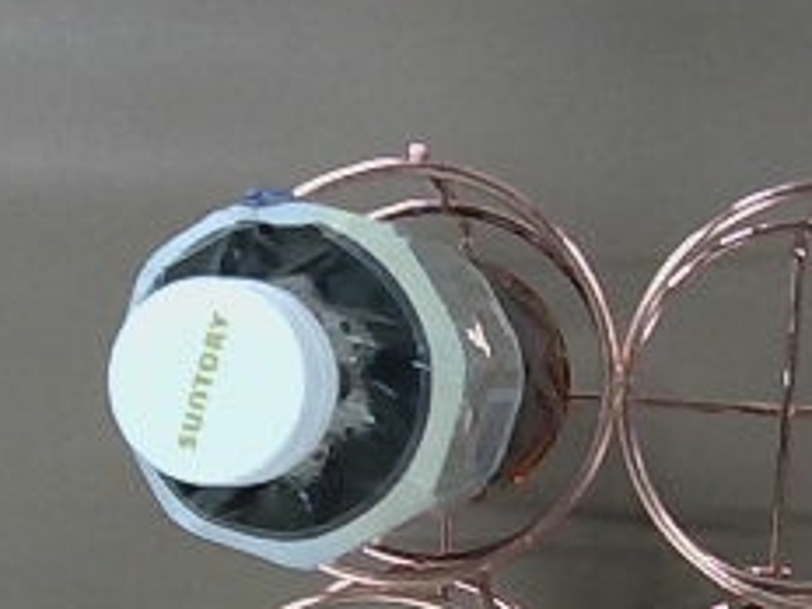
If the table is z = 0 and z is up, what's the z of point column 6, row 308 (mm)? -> Measured up from the table, point column 6, row 308 is at 0 millimeters.
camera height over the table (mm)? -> The lens's height over the table is 483 millimeters.
